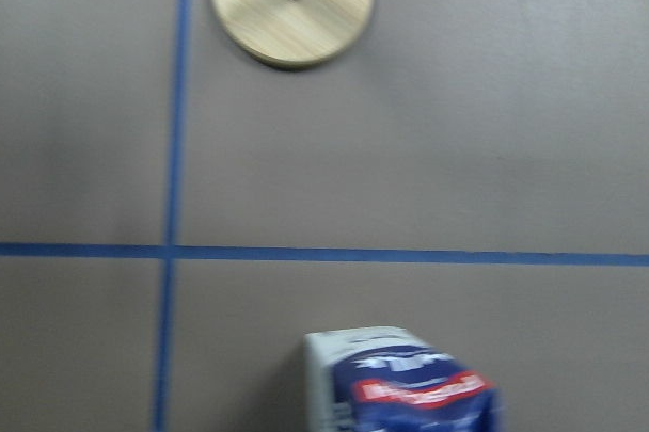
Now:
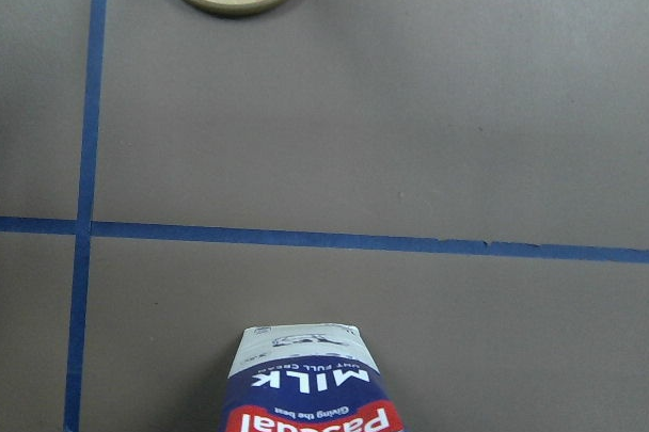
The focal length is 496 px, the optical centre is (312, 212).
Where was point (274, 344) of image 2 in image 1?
[352, 341]
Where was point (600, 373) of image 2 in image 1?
[607, 361]
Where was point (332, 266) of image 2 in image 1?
[381, 277]
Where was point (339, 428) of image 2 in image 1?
[438, 391]
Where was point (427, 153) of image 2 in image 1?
[456, 179]
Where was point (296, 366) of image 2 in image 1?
[386, 353]
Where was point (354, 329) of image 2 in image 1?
[405, 330]
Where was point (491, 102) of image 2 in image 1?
[507, 136]
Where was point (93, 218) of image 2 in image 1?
[176, 243]
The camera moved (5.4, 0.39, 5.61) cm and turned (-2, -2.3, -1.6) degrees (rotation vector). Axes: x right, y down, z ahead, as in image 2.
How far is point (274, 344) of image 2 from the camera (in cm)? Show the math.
Same point in image 1: (352, 341)
Lens distortion: small
Without the rotation = (352, 341) rotated by (2, 2.3, 1.6) degrees = (368, 324)
Disparity in x = 368 - 274 = 94 px
Pixels from centre = 368 - 312 = 56 px
Depth = (focal length * move right - pixels from centre * move ahead) / disparity = (496 * 5.4 - 56 * 5.61) / 94 = (2678.4 - 314.16) / 94 = 2364.24 / 94 = 25.2 cm
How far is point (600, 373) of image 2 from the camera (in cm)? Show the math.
Same point in image 1: (607, 361)
Lens distortion: small
Without the rotation = (607, 361) rotated by (2, 2.3, 1.6) degrees = (627, 354)
Disparity in x = 627 - 600 = 27 px
Pixels from centre = 627 - 312 = 315 px
Depth = (focal length * move right - pixels from centre * move ahead) / disparity = (496 * 5.4 - 315 * 5.61) / 27 = (2678.4 - 1767.15) / 27 = 911.25 / 27 = 33.8 cm
